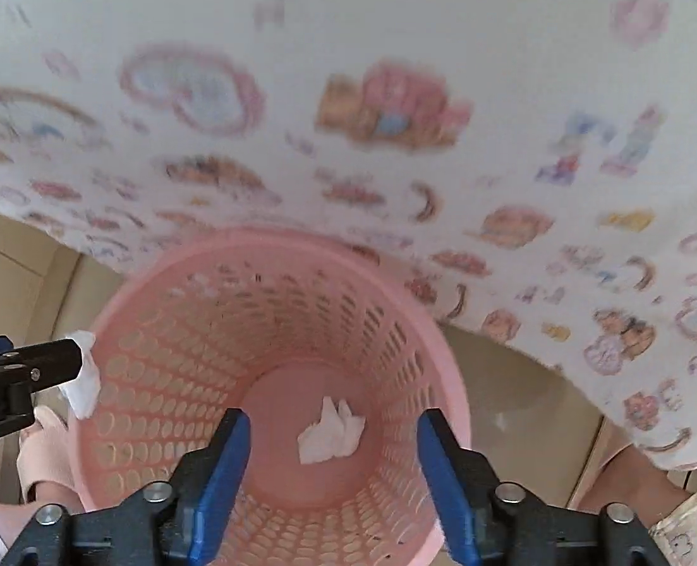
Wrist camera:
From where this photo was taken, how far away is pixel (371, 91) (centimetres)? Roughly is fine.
Looks like 7 cm.

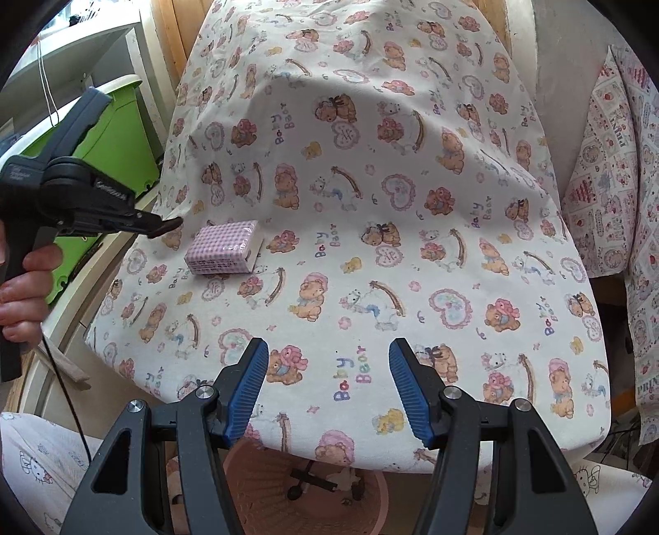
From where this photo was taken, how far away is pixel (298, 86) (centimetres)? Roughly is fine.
Looks like 18 cm.

